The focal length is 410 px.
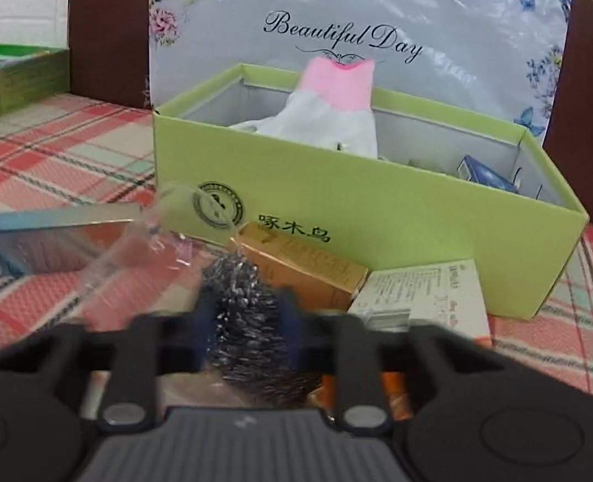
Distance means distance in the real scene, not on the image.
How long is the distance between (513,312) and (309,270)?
0.145m

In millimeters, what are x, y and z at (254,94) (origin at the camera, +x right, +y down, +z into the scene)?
(-37, -134, 360)

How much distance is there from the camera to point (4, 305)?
194 mm

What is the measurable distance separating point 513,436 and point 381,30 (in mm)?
398

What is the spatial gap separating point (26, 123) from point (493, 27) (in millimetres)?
531

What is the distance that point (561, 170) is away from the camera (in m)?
0.378

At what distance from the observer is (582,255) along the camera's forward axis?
32.0 centimetres

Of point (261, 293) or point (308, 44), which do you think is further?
point (308, 44)

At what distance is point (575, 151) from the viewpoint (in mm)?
363

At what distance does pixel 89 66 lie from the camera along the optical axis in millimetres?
491

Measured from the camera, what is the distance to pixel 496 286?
237 mm

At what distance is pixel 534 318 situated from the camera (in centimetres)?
25.3

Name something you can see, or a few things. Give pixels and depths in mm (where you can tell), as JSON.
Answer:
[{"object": "big green box", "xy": [352, 220], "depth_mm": 235}, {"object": "pink-and-white glove", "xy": [332, 102], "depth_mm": 305}, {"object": "steel wool scrubber", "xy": [254, 335], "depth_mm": 131}, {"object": "clear bag", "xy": [144, 245]}, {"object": "white leaflet box", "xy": [425, 296], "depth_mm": 187}, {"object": "orange box", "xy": [298, 273], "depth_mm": 224}]

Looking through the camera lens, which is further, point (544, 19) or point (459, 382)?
point (544, 19)

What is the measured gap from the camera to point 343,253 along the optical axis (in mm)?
250

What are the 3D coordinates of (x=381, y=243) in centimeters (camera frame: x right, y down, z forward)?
(5.0, 0.2, 23.9)

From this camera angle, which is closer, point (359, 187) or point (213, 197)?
point (359, 187)

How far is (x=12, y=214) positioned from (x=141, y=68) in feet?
1.091
